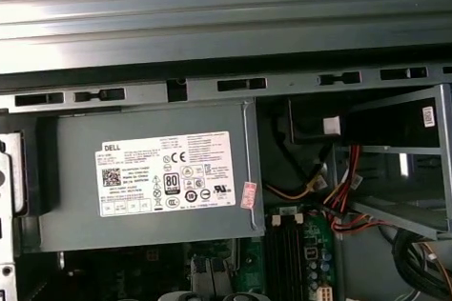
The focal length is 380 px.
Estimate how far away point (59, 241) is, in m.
0.214
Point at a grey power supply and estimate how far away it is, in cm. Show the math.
Position in the image: (153, 175)
Endpoints: (59, 181), (259, 167)
Span in the image = sqrt((259 - 59)**2 + (181 - 167)**2) = 200 px
Physical span ~ 11.5 cm
Distance = focal length * physical span / span in the image = 380 * 11.5 / 200 = 21.9 cm
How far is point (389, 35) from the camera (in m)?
0.381
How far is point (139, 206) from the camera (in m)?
0.215
